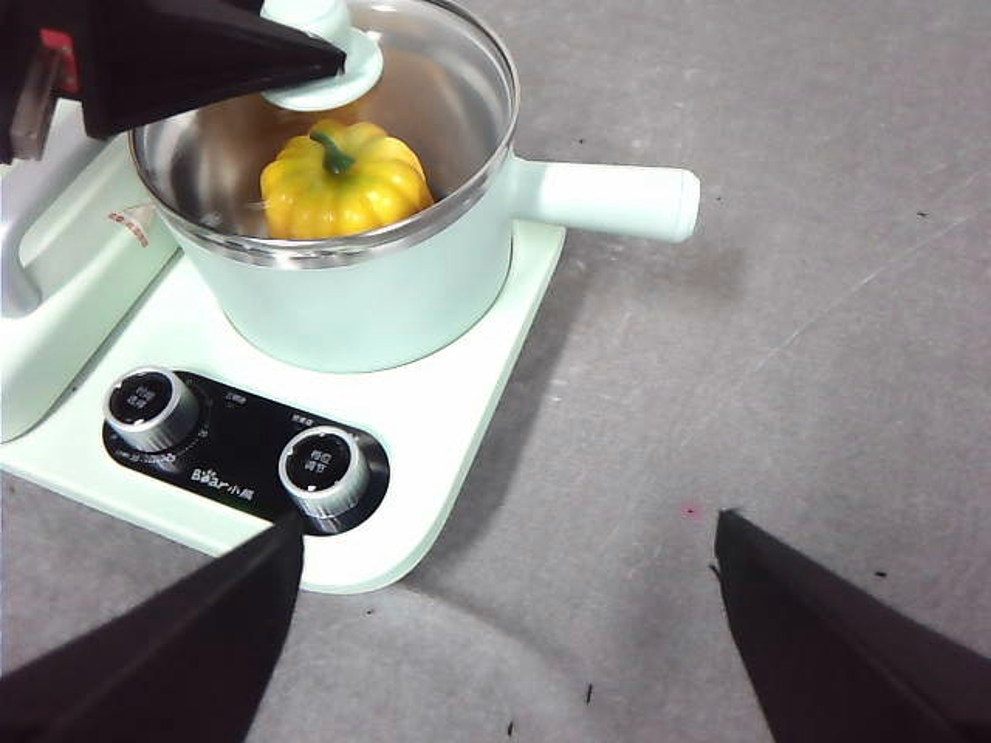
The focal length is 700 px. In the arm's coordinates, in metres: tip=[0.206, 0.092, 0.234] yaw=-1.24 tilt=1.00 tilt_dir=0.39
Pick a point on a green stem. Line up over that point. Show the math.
Green stem: pixel (338, 158)
Where the gripper would land: (547, 733)
Gap right in the image ≈ -0.088 m
Gap up in the image ≈ 0.220 m
Image right, in the arm's axes = (cos(yaw), sin(yaw)) = (cos(-1.24), sin(-1.24)) = (0.325, -0.946)
Image up, in the arm's axes = (-sin(yaw), cos(yaw)) = (0.946, 0.325)
Move = gap right × image right + gap up × image up = -0.088 × (0.325, -0.946) + 0.220 × (0.946, 0.325) = (0.180, 0.155) m
New position = tip + move = (0.206, 0.092) + (0.180, 0.155) = (0.386, 0.247) m
Distance to move = √(0.180² + 0.155²) = 0.238 m
Lined up already (within 0.02 m)? 0.238 ≥ 0.02, so no
